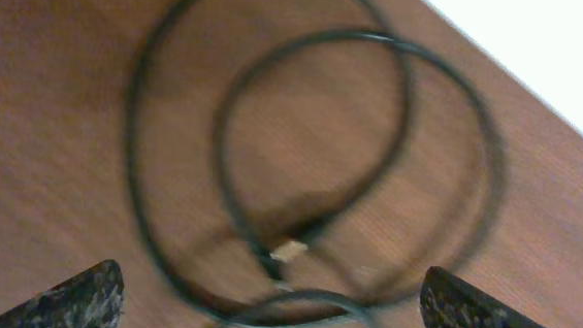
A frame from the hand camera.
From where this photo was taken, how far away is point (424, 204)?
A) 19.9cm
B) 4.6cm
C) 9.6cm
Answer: A
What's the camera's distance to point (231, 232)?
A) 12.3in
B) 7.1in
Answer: B
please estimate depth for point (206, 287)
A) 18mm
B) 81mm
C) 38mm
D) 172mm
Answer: D
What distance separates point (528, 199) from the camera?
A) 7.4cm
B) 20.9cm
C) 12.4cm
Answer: B
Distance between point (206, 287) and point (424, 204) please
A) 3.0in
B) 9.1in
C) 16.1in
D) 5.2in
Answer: D
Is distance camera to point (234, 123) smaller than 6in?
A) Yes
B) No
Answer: B
